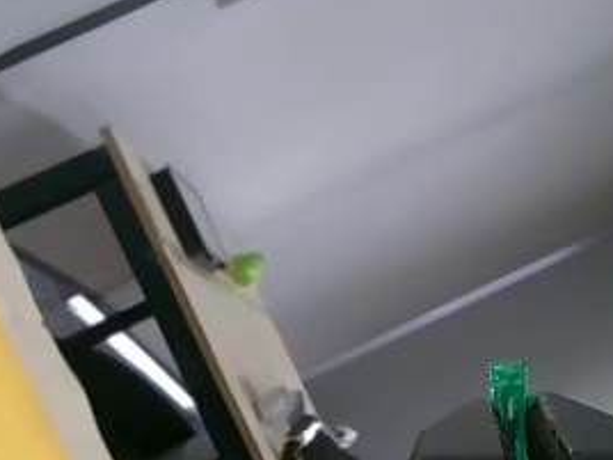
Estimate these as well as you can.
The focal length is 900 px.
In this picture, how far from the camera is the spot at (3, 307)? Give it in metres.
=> 0.662 m
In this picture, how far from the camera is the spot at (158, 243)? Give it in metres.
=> 1.391 m
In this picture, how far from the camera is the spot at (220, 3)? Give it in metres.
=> 1.497 m
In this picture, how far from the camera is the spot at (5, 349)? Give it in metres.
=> 0.586 m
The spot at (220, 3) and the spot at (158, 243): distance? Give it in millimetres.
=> 399 mm
